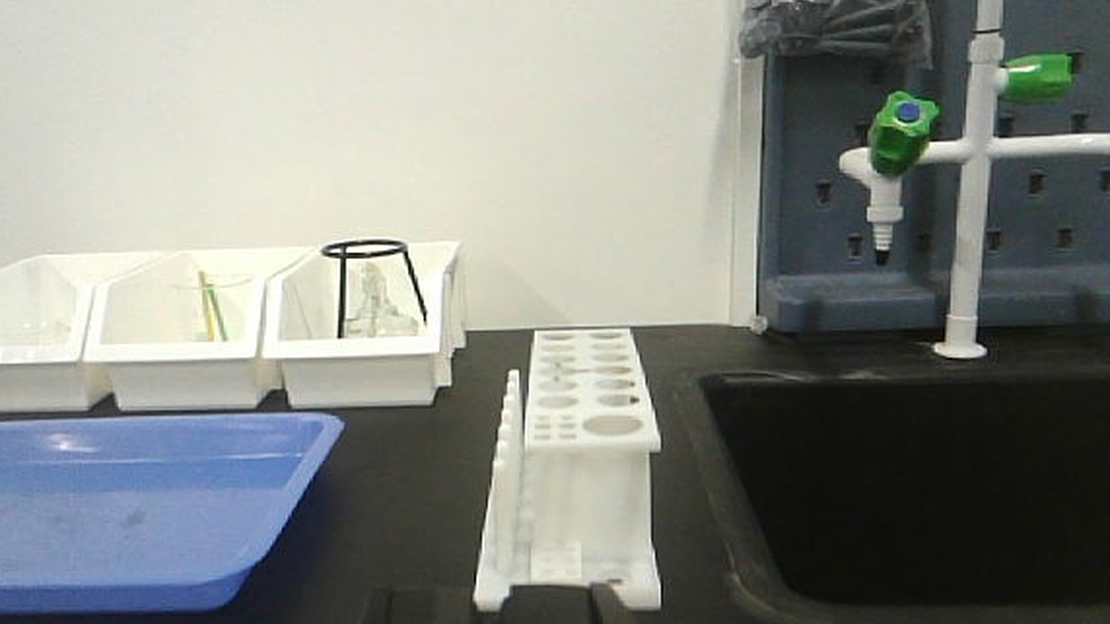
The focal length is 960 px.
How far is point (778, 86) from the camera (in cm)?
95.7
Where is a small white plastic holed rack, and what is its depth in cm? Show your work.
Position in the image: (568, 521)
Endpoints: (492, 469), (648, 469)
Span in the image = 648 - 492 = 156 px
Physical span ~ 8.4 cm
Distance from the camera = focal length * physical span / span in the image = 960 * 8.4 / 156 = 51.7 cm
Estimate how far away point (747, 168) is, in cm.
100.2
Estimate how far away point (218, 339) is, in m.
0.927
